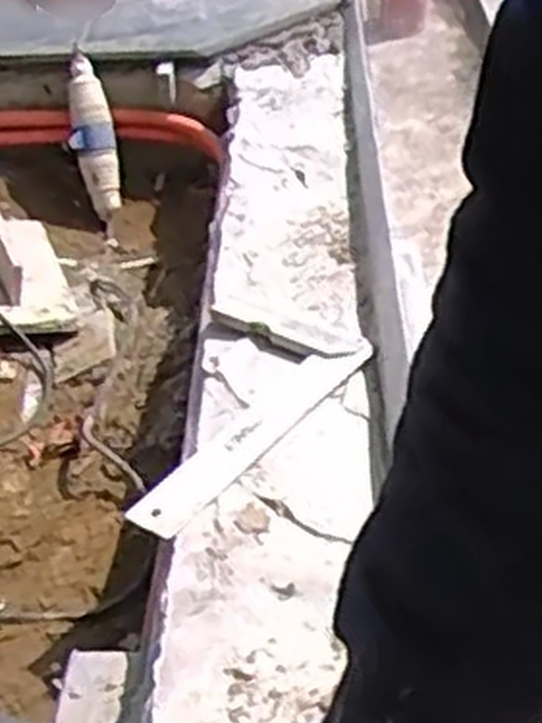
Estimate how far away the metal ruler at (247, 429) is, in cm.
80.0
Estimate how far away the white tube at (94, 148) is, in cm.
145.7
